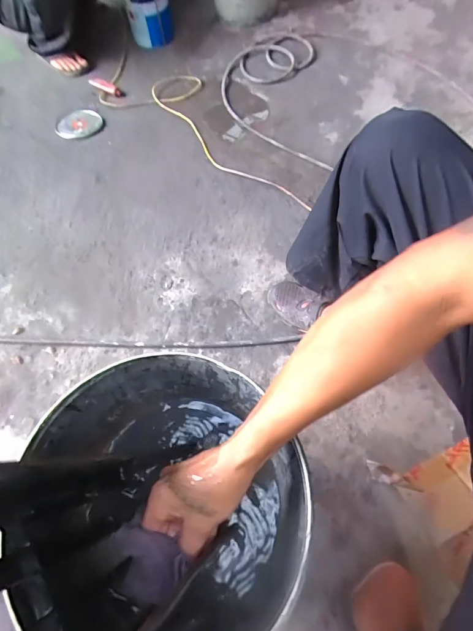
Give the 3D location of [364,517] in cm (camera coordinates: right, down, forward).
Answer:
(24.4, 38.7, 67.5)

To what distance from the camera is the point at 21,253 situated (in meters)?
0.948

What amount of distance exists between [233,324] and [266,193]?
17.08 inches

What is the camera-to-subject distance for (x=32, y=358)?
0.814 metres

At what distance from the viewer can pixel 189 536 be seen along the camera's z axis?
1.147 ft

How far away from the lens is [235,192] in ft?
3.424

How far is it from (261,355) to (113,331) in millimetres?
358

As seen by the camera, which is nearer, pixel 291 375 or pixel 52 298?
pixel 291 375

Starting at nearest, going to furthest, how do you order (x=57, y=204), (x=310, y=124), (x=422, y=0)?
1. (x=57, y=204)
2. (x=310, y=124)
3. (x=422, y=0)

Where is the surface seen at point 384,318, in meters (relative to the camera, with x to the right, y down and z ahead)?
(0.115, 0.003, 0.275)

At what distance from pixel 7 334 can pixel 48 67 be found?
43.38 inches

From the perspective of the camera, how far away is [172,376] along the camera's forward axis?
47.5 cm

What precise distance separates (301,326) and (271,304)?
0.326ft

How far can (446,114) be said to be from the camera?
1142 millimetres

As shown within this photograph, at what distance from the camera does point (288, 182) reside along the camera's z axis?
1.072 m

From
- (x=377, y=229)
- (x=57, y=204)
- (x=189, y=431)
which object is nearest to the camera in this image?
(x=377, y=229)

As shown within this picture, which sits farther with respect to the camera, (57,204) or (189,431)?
(57,204)

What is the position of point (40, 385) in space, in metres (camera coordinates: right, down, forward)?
(-0.434, 0.154, 0.783)

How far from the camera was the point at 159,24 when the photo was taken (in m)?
1.299

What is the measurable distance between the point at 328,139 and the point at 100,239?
0.756 metres

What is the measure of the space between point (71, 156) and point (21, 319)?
1.875 feet

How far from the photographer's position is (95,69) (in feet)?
4.424

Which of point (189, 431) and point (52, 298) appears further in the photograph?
point (52, 298)
